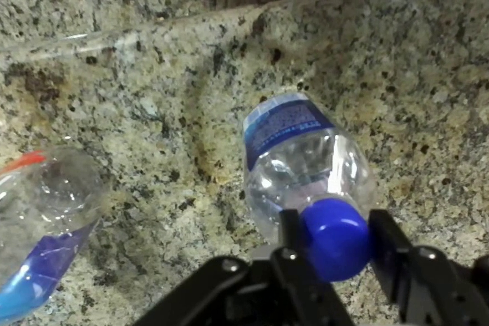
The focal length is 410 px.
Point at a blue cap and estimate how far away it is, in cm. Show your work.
Position in the image: (339, 232)
Endpoints: (330, 199), (345, 279)
Size in pixels = √((345 − 330)² + (279 − 199)²) = 81 px
Physical size ≈ 3.2 cm
Depth = focal length × physical size ÷ size in pixels = 410 × 3.2 ÷ 81 = 16.2 cm
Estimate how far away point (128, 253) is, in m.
0.35
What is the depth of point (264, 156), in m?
0.19
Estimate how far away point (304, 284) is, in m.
0.10
